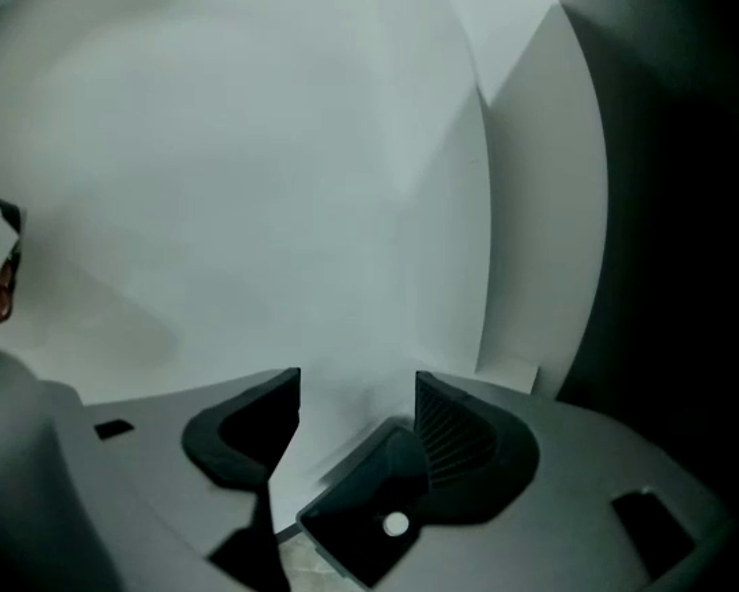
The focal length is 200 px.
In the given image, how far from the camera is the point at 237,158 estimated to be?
16.3 cm

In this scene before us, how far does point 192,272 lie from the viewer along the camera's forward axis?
0.541ft

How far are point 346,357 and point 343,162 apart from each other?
306 mm

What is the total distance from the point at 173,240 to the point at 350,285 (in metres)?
0.24

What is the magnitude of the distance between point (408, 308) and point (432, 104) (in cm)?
36.7

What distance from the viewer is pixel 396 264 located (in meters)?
0.38

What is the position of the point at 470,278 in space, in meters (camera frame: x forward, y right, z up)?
(0.311, 0.161, 0.026)

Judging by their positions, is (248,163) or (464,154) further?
(464,154)

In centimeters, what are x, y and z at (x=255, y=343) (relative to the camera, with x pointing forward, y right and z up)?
(22.9, -13.9, -6.1)

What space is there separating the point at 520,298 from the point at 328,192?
36.5cm

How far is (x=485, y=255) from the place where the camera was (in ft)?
0.93

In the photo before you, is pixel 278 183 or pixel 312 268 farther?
pixel 312 268

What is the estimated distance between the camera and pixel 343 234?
28.5cm

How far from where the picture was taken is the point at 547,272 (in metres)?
0.28

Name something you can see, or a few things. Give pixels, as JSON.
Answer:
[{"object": "black bin", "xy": [376, 471]}, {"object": "white-capped bottle", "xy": [393, 523]}]

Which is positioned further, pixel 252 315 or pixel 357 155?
pixel 357 155

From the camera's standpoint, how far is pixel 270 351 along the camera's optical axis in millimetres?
246

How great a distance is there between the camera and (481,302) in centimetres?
31.2
